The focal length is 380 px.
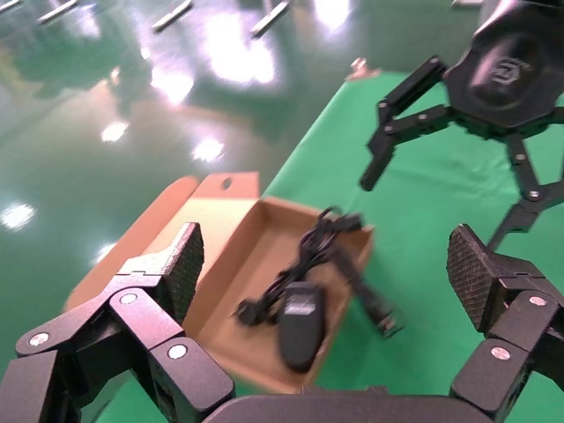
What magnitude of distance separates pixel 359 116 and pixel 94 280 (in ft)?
1.79

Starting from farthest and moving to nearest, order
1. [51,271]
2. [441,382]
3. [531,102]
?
[51,271] → [441,382] → [531,102]

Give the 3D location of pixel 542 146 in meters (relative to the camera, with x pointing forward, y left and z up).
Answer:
(0.612, -0.433, 0.108)

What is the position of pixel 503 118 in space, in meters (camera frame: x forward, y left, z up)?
(0.267, -0.160, 0.067)

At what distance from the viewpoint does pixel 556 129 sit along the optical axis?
62.4cm

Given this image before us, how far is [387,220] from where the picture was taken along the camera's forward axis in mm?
572

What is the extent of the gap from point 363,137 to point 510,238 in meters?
0.30

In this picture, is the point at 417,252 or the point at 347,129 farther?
the point at 347,129

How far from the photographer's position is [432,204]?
578mm

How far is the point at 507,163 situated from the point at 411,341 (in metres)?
0.35

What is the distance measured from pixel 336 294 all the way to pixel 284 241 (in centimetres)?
12.2

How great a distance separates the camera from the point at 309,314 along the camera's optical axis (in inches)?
16.38

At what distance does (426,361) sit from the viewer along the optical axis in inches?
17.05

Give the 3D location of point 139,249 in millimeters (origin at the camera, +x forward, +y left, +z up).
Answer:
(634, 230, -62)

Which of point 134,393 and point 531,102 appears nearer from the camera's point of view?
point 531,102

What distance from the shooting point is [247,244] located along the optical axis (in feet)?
1.88

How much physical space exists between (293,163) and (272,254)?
0.649 ft

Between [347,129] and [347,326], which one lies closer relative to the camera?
[347,326]

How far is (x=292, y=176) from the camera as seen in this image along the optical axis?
67.2 cm

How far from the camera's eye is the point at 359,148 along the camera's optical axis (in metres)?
0.69

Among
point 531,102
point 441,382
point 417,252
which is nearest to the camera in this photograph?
point 531,102

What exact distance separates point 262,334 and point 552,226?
0.43 metres

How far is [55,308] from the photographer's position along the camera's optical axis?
613mm
